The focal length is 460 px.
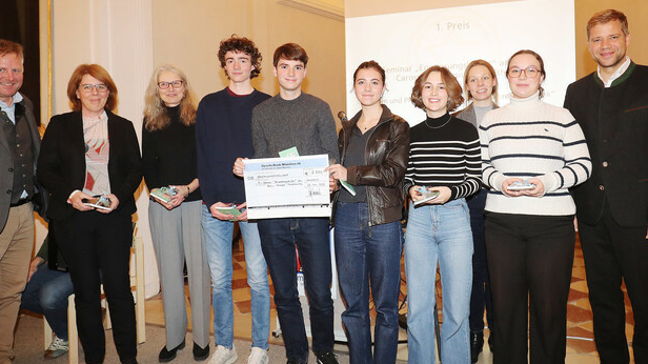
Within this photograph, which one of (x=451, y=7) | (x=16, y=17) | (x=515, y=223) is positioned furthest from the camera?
(x=16, y=17)

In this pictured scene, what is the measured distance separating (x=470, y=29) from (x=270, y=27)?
5103 millimetres

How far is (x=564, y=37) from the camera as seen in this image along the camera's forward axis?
3.66 metres

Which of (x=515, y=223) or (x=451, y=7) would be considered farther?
(x=451, y=7)

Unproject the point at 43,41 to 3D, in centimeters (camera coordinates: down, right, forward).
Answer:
(-143, -285, 471)

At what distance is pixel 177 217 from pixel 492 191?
2.07m

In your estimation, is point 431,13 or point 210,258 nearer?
point 210,258

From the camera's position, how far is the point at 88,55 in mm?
4598

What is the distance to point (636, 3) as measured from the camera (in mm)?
6718

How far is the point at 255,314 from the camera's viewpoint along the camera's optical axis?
3.12m

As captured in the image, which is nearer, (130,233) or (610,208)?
(610,208)

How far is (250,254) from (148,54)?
317cm

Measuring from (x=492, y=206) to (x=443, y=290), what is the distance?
0.52m

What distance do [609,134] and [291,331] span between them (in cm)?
214

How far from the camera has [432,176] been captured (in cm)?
245

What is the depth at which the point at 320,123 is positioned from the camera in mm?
2669

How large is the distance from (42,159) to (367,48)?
8.67 feet

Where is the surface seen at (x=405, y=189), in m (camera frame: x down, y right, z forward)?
(0.04, 0.46, 2.59)

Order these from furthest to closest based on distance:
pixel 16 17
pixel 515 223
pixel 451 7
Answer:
1. pixel 16 17
2. pixel 451 7
3. pixel 515 223

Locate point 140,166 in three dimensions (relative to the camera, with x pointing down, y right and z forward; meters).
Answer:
(-0.10, -1.23, 3.11)

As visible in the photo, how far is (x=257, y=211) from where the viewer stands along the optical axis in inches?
102

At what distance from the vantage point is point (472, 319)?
10.8 feet

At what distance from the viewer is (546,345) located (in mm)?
2411
